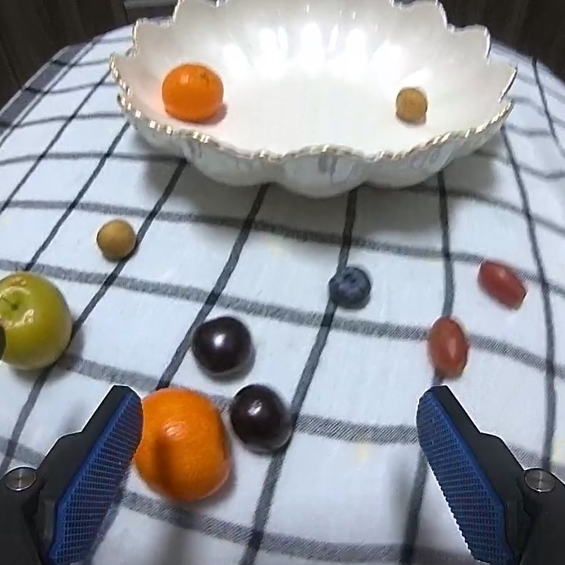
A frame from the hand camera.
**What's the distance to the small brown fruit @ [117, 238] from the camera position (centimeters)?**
about 23.2 cm

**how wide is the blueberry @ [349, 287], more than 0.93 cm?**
yes

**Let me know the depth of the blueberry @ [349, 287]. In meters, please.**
about 0.212 m

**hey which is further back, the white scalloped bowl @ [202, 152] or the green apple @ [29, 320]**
the white scalloped bowl

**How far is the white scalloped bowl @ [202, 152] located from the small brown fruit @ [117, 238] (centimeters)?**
about 7.1 cm

